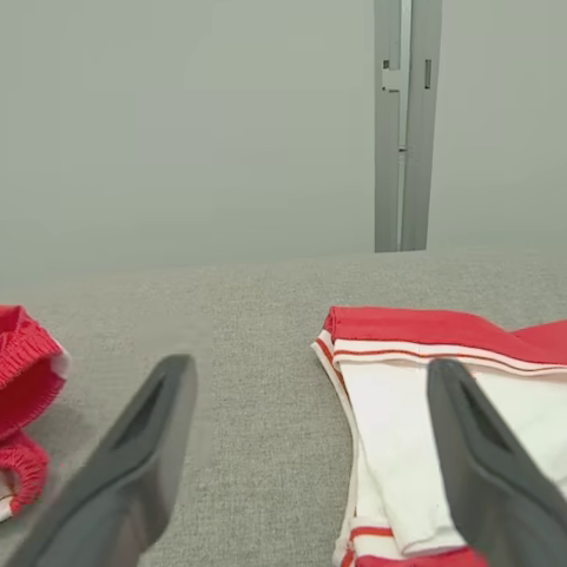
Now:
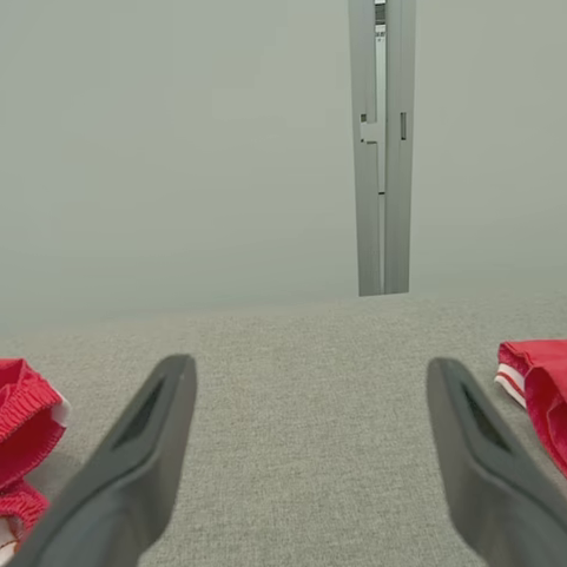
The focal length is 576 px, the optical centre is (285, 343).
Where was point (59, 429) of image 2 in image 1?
[59, 381]
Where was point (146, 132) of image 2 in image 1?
[157, 74]
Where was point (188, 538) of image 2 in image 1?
[191, 497]
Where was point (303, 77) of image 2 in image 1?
[323, 17]
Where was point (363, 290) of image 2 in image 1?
[379, 245]
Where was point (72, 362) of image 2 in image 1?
[76, 313]
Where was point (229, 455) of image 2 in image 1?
[236, 413]
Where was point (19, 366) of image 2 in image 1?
[16, 313]
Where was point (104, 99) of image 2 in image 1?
[113, 38]
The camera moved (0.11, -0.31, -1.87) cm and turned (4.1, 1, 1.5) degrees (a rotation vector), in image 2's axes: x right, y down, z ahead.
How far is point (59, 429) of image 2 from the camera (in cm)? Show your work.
In image 1: (59, 381)
Lens distortion: small
With the camera's turn undone = (59, 381) rotated by (-4.1, -1, -1.5) degrees = (47, 429)
Disparity in x = 47 - 59 = -12 px
Pixels from centre = 47 - 285 = -238 px
Depth = (focal length * move right - pixels from centre * move ahead) / disparity = (576 * 0.11 - (-238) * (-1.87)) / (-12) = (63.36 - 445.06) / (-12) = -381.7 / (-12) = 31.8 cm
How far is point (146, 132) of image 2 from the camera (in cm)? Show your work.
In image 1: (157, 74)
Lens distortion: small
With the camera's turn undone = (157, 74) rotated by (-4.1, -1, -1.5) degrees = (144, 125)
Disparity in y = 125 - 132 = -7 px, too small to triangulate
Depth by eye ≈ 76.6 cm
